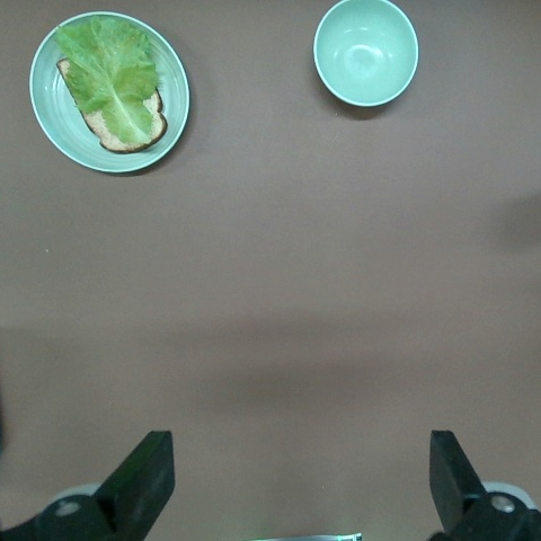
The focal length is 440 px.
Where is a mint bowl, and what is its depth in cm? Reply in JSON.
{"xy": [365, 38], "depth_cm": 58.4}
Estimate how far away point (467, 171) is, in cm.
63.8
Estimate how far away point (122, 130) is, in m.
0.549
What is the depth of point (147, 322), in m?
0.633
